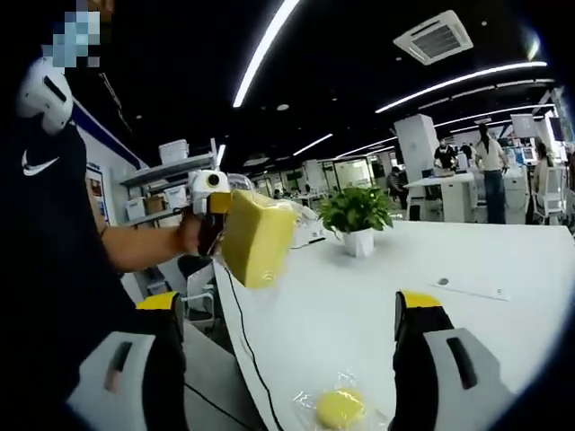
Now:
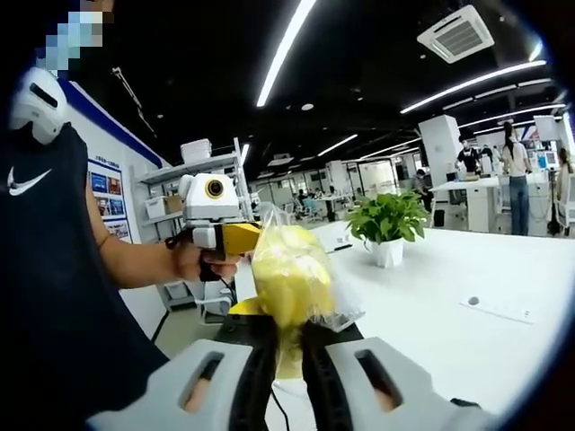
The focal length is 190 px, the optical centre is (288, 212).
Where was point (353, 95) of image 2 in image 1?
[328, 96]
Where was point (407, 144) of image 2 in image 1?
[383, 142]
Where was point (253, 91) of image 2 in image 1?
[230, 92]
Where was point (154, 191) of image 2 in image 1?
[133, 193]
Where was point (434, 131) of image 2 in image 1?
[409, 130]
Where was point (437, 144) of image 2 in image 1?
[412, 142]
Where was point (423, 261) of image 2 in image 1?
[394, 249]
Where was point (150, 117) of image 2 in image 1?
[129, 118]
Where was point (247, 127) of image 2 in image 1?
[223, 127]
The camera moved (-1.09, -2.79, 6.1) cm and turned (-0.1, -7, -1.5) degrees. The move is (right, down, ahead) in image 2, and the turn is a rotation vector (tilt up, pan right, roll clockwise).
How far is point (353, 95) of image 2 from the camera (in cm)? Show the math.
Same point in image 1: (328, 96)
Lens distortion: too large to triangulate
Depth by eye ≈ 303.5 cm
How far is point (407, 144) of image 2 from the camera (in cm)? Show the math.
Same point in image 1: (383, 142)
Lens distortion: too large to triangulate
Depth by eye ≈ 487.0 cm
